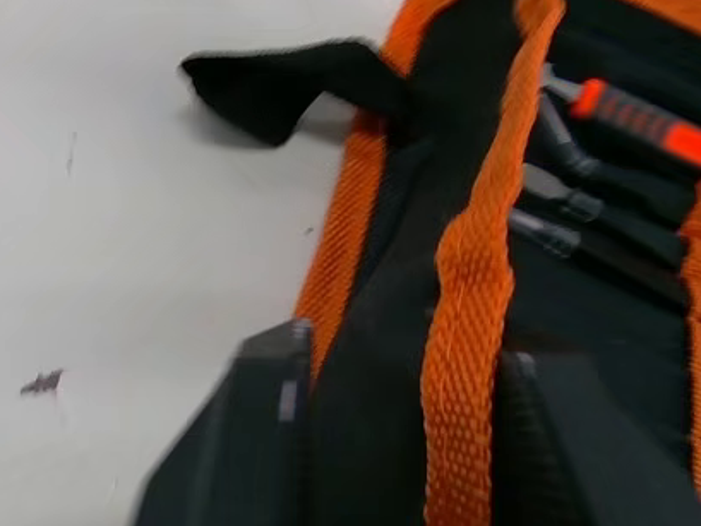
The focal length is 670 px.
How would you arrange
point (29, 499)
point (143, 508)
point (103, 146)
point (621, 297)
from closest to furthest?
point (143, 508)
point (29, 499)
point (103, 146)
point (621, 297)

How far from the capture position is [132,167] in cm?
14.3

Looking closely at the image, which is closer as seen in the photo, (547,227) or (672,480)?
(672,480)

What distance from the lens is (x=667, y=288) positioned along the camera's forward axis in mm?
170

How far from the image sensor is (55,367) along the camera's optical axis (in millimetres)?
118

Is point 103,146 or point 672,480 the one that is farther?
point 103,146

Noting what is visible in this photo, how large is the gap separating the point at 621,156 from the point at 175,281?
0.122 metres

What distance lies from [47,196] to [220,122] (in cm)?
4.3

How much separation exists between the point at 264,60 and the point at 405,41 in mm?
44

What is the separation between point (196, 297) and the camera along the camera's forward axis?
0.135 metres

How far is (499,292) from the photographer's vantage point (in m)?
0.086

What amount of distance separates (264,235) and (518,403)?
0.285 feet

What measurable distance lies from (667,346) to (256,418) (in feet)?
0.422

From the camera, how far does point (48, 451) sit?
4.38 inches

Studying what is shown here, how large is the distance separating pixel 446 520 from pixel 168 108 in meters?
0.112

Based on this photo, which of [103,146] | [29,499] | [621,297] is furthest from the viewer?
[621,297]

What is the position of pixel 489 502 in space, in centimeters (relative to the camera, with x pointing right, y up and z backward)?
(1.6, -2.7, -7.6)

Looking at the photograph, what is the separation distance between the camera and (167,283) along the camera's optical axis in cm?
13.4

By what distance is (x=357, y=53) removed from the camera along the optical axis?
15.7 cm

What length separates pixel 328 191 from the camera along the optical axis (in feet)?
0.529

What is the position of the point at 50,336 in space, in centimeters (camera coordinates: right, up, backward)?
(-5.4, -1.3, -12.0)

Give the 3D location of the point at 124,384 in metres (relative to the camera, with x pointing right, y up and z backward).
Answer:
(-0.041, -0.022, -0.122)

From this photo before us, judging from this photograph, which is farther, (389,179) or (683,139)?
(683,139)
